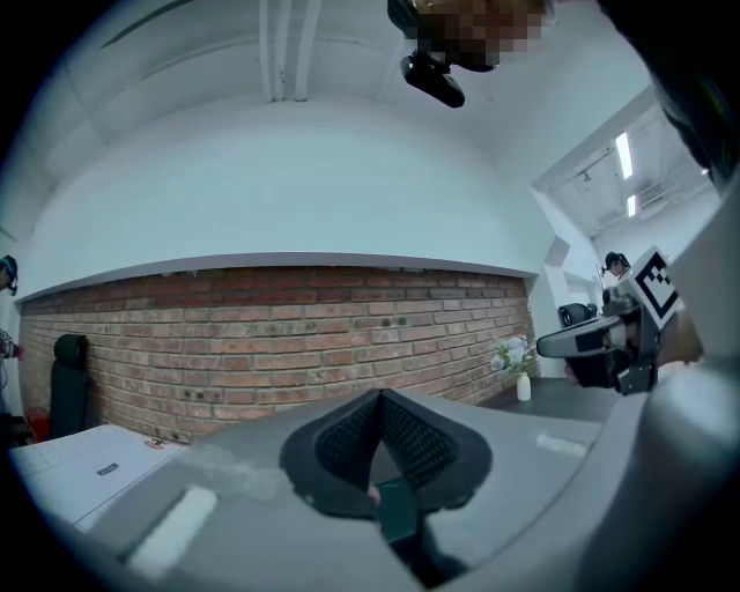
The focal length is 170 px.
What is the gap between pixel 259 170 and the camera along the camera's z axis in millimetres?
523

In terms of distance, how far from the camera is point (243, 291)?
0.541 meters

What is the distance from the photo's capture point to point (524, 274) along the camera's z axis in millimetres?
893

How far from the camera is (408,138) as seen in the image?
0.855 meters

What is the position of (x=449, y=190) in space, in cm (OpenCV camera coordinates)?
(40.9, -57.5, 79.9)

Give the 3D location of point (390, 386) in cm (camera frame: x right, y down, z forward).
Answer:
(6.6, 33.1, 60.4)

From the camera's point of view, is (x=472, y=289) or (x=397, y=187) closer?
(x=397, y=187)

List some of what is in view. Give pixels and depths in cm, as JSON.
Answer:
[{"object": "flower vase", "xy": [523, 385], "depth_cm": 56.8}, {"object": "brick wall", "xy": [290, 337], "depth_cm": 55.9}]

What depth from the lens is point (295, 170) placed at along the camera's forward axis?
0.565 meters

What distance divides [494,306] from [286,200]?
3.635 feet

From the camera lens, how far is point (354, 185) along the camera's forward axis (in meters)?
0.620

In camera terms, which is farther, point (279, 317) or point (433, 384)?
point (433, 384)

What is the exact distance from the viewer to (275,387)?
1.644 feet

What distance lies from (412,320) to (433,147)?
1.134m

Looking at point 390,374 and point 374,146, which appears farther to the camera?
point 374,146

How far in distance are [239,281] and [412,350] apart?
0.705 meters

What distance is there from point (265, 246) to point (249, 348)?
13.47 inches

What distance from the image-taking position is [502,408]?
55.7cm
